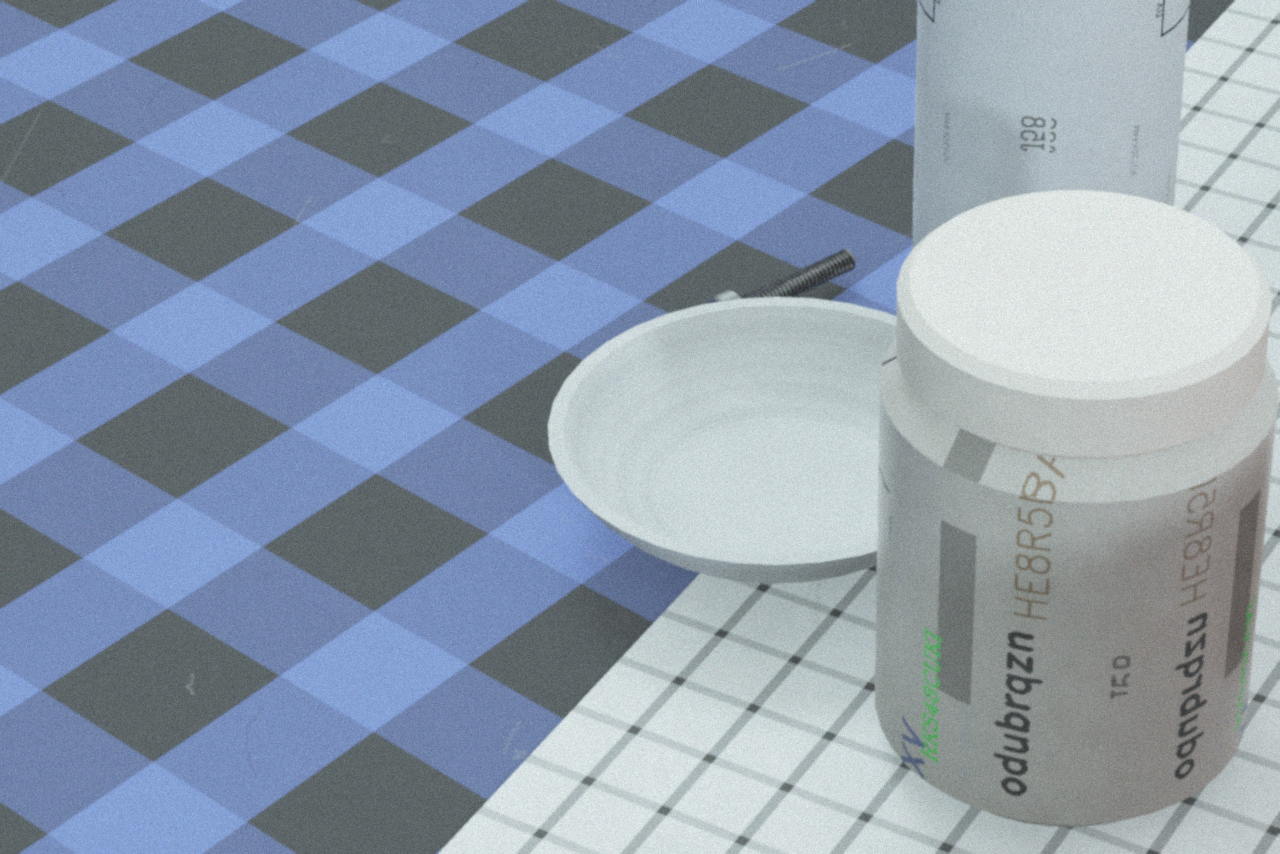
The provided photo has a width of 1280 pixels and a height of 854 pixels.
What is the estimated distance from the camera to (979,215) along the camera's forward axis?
1.817 ft

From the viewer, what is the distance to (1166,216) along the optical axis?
0.55 m

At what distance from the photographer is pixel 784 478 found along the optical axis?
647 millimetres

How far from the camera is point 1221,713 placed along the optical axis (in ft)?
1.84

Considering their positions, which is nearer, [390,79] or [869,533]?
[869,533]

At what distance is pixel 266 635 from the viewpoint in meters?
0.62

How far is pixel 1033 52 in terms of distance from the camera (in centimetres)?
62.4

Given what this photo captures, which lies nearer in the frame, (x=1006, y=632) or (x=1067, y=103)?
(x=1006, y=632)

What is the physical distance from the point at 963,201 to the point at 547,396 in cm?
9.5

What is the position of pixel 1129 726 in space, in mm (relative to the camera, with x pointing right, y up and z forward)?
(81, -49, 550)

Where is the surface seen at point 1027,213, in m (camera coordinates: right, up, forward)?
(0.064, 0.036, 0.554)

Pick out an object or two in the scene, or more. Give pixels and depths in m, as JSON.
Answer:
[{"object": "jar", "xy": [1072, 506], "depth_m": 0.523}]

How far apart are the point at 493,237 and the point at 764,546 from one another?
0.13 meters

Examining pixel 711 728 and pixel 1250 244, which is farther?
pixel 1250 244

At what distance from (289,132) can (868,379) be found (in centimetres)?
17.6

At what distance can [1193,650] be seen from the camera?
546mm

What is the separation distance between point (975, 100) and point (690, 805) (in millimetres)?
151

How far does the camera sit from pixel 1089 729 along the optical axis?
549mm
